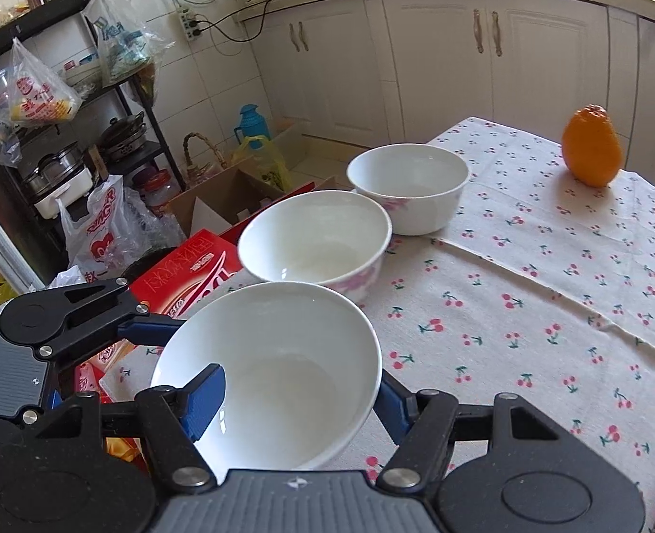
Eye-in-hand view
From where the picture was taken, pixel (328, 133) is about 167 centimeters away.
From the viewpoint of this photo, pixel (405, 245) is 31 centimeters away.
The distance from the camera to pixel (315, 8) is 118 centimeters.
